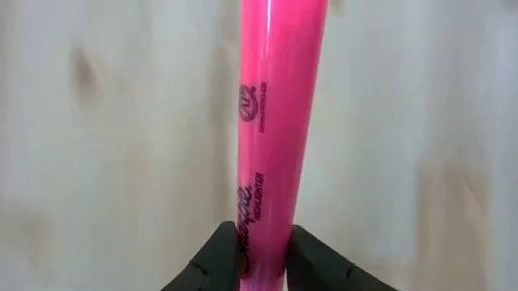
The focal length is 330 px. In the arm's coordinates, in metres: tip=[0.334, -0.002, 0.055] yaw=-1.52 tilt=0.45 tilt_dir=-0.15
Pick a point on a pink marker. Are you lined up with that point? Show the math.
Pink marker: pixel (275, 149)
Where the gripper would land: (266, 238)
Offset right in the picture ≈ -0.004 m
Offset up in the picture ≈ 0.023 m
Picture right, in the arm's axes = (cos(yaw), sin(yaw)) = (cos(-1.52), sin(-1.52)) = (0.051, -0.999)
Picture up, in the arm's axes = (-sin(yaw), cos(yaw)) = (0.999, 0.051)
Move = offset right * picture right + offset up * picture up = -0.004 * (0.051, -0.999) + 0.023 * (0.999, 0.051) = (0.023, 0.005) m
New position = tip + move = (0.334, -0.002) + (0.023, 0.005) = (0.357, 0.003) m
Distance to move = sqrt(0.023^2 + 0.005^2) = 0.024 m
Lined up (within 0.02 m)? 0.024 >= 0.02, so no
